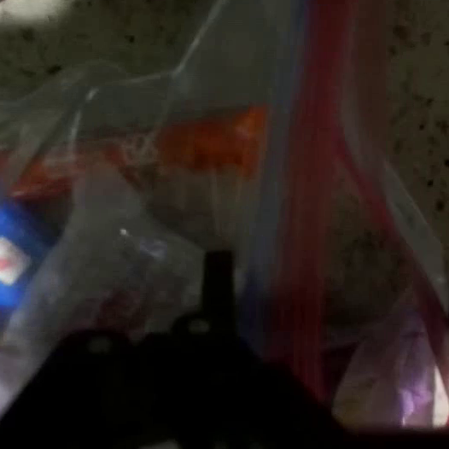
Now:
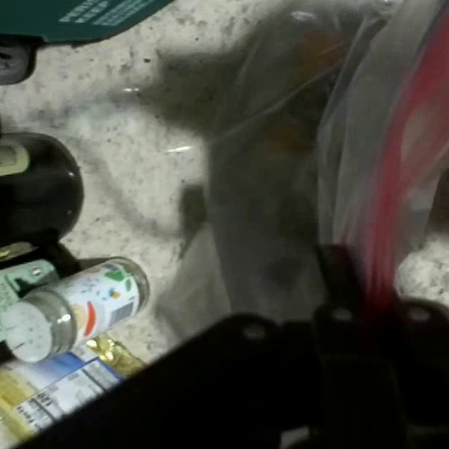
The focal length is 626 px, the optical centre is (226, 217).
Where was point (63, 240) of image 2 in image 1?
out of view
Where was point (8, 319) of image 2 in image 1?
out of view
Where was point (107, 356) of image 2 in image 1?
out of view
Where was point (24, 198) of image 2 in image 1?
out of view
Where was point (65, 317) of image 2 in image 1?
out of view
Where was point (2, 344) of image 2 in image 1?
out of view
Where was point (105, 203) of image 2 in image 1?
out of view
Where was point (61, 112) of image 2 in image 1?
out of view
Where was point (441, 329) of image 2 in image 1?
on the gripper
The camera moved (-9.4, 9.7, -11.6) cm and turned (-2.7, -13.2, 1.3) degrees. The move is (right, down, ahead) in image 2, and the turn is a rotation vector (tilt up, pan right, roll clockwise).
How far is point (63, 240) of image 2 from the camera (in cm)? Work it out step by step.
Same point in image 1: out of view, so can't triangulate
Depth by eye ≈ 49.1 cm
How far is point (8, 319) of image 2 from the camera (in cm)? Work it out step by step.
Same point in image 1: out of view, so can't triangulate
Depth by eye ≈ 39.0 cm
